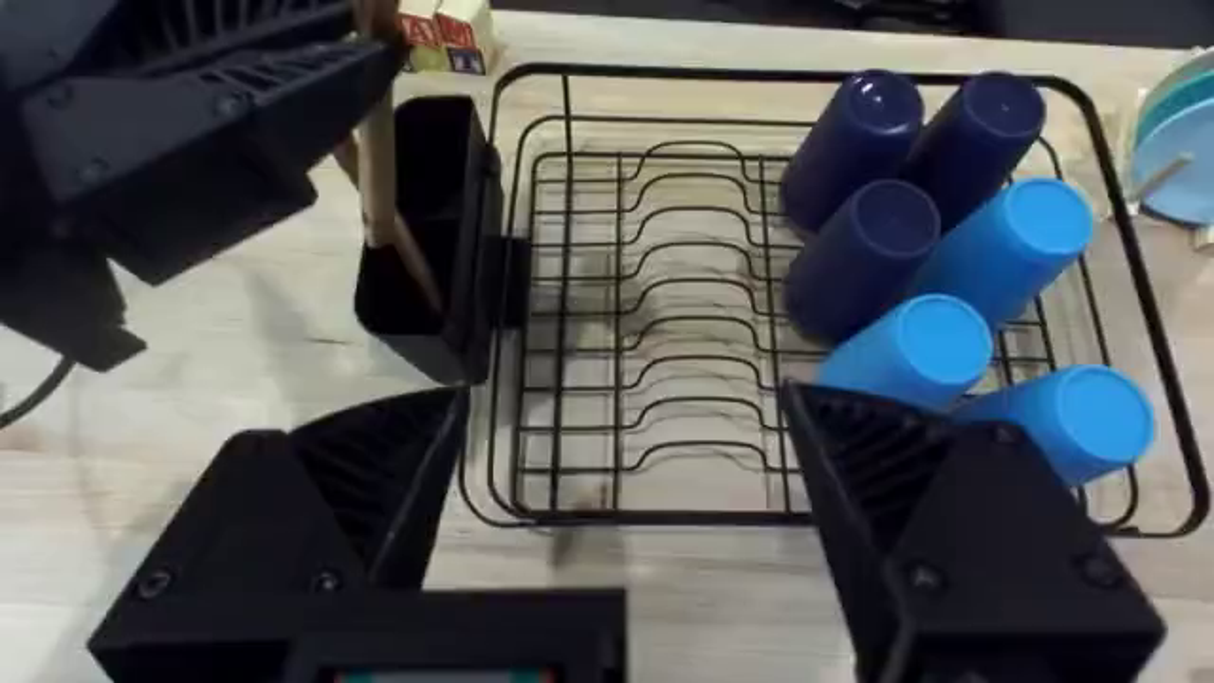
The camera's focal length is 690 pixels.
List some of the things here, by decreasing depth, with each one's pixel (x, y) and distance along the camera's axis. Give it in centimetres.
black wire dish rack: [638, 384], 48.1 cm
black utensil holder: [448, 177], 46.6 cm
dark blue plastic cup: [972, 147], 42.5 cm
dark blue plastic cup: [869, 126], 41.0 cm
light blue plastic cup: [1002, 257], 40.3 cm
dark blue plastic cup: [867, 253], 39.0 cm
light blue plastic cup: [926, 351], 36.3 cm
light blue plastic cup: [1089, 422], 35.2 cm

